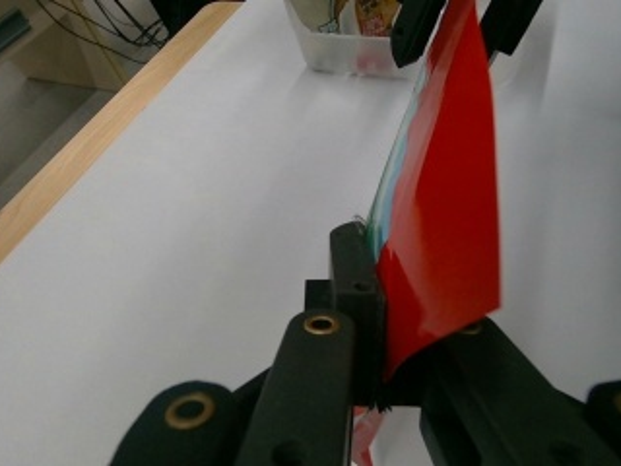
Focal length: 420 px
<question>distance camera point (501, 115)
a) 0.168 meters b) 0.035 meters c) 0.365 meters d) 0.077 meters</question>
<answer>c) 0.365 meters</answer>
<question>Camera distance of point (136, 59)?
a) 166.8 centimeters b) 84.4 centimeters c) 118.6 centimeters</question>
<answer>a) 166.8 centimeters</answer>
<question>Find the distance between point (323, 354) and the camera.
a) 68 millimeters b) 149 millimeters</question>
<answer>a) 68 millimeters</answer>
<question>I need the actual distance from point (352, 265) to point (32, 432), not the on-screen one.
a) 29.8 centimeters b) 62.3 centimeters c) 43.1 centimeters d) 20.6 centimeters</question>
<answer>a) 29.8 centimeters</answer>
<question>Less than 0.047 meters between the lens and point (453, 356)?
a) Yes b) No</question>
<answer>b) No</answer>
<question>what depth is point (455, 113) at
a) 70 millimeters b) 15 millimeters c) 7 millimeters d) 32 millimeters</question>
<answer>a) 70 millimeters</answer>
